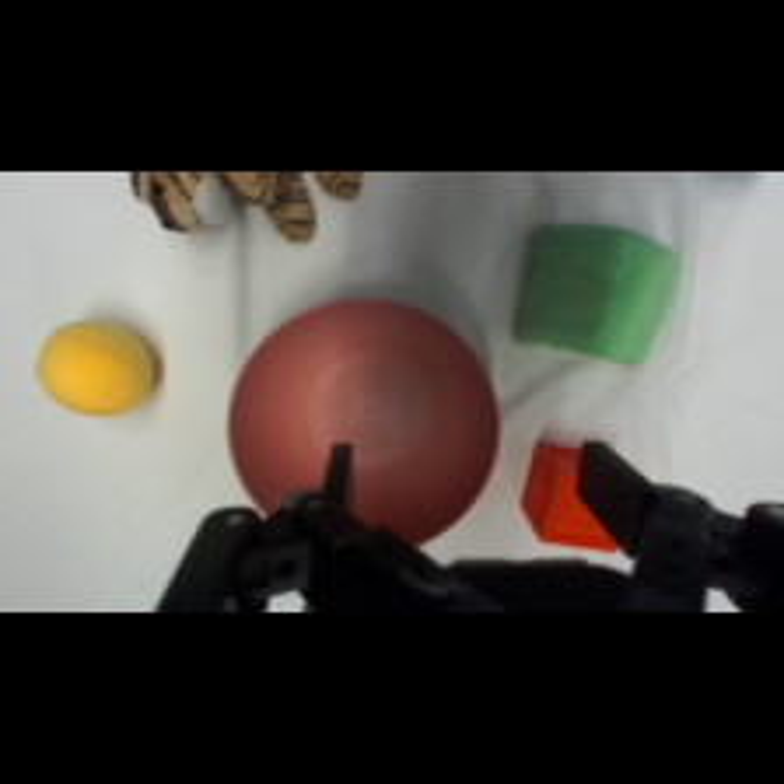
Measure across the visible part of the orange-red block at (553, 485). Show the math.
True size ≈ 7.5 cm
Opposite edges: (538, 447), (578, 548)
Size in pixels = √((578 - 538)² + (548 - 447)²) = 109 px
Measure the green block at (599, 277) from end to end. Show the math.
True size ≈ 7.7 cm
Opposite edges: (584, 352), (610, 229)
Size in pixels = √((610 - 584)² + (352 - 229)²) = 126 px
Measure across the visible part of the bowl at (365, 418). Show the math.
True size ≈ 17.3 cm
Opposite edges: (235, 386), (494, 443)
Size in pixels = √((494 - 235)² + (443 - 386)²) = 265 px
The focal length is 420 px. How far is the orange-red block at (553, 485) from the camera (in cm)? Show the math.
Distance from the camera = focal length · true size / size in pixels = 420 · 7.5 / 109 = 28.9 cm
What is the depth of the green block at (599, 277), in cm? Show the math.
Distance from the camera = focal length · true size / size in pixels = 420 · 7.7 / 126 = 25.7 cm
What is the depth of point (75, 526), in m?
0.36
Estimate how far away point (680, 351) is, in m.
0.32
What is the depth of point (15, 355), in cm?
33.0
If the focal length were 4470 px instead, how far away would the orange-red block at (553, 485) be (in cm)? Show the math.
Distance from the camera = focal length · true size / size in pixels = 4470 · 7.5 / 109 = 307.6 cm
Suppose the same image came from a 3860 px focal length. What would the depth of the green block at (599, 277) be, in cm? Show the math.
Distance from the camera = focal length · true size / size in pixels = 3860 · 7.7 / 126 = 235.9 cm
